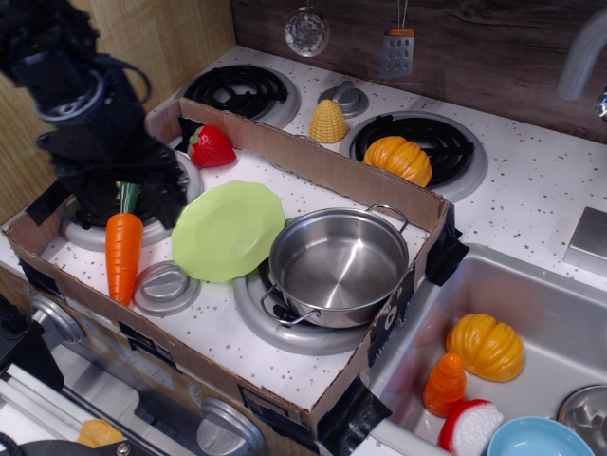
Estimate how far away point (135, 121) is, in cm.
36.4
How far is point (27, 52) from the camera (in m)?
0.292
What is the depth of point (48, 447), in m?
0.268
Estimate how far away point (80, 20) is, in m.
0.312
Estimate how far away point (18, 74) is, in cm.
29.9
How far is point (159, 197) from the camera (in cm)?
36.0
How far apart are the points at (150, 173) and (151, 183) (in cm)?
0.7
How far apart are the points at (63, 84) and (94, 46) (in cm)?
3.3
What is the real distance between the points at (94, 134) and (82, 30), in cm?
5.6
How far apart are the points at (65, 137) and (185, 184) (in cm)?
7.5
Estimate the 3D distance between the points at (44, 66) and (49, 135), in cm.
8.7
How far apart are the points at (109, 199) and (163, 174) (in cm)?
8.0
